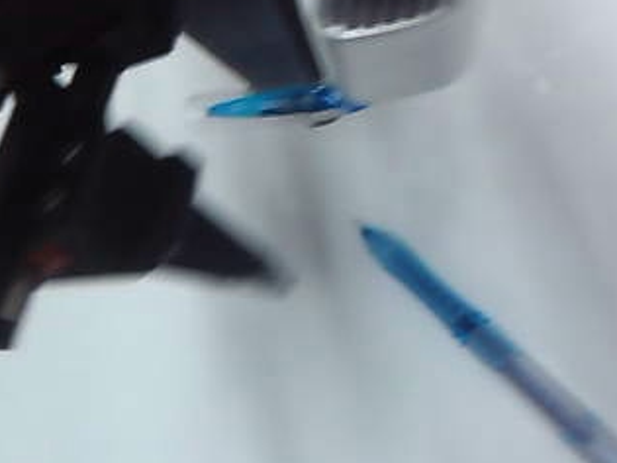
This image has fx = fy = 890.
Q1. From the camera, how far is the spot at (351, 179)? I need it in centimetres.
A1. 30.0

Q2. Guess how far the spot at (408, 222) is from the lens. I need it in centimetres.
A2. 28.6

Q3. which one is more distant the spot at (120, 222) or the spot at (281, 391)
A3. spot at (281, 391)

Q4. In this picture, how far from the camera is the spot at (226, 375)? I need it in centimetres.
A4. 29.2

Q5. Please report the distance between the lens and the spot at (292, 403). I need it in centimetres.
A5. 27.9

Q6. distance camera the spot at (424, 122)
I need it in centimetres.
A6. 29.7

